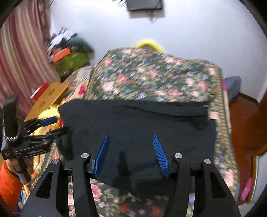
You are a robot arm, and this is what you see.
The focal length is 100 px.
[INFO] 3D dist the surface at column 104, row 185 to the surface at column 182, row 85 (m): 0.492
[INFO] the surface at column 173, row 45 distance from the surface at column 134, row 70 (m): 0.897
[INFO] the surface at column 97, row 44 minus the surface at column 182, row 85 depth (m): 0.867
[INFO] direct distance the surface at column 97, row 44–the surface at column 97, row 56 (m): 0.234
[INFO] distant one of the surface at column 134, row 70, the surface at column 97, row 56: surface at column 97, row 56
